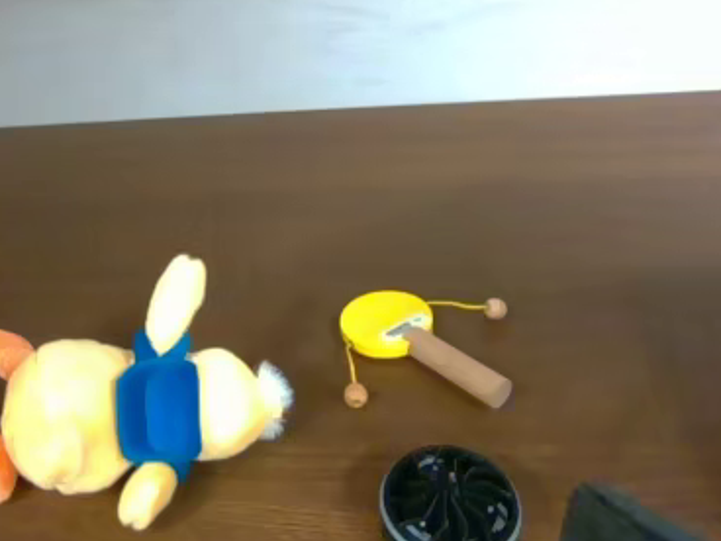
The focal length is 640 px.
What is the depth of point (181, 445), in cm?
26.4
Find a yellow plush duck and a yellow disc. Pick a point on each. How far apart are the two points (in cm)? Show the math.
Yellow plush duck: pixel (157, 408), depth: about 26.2 cm
Yellow disc: pixel (379, 312), depth: about 34.7 cm
Gap in the image plane: about 11.2 cm
Depth gap = 34.7 - 26.2 = 8.5 cm
Total distance = sqrt(gap in the image plane^2 + depth gap^2) = sqrt(11.2^2 + 8.5^2) = 14.1 cm
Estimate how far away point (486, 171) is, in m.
0.481
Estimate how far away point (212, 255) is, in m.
0.436
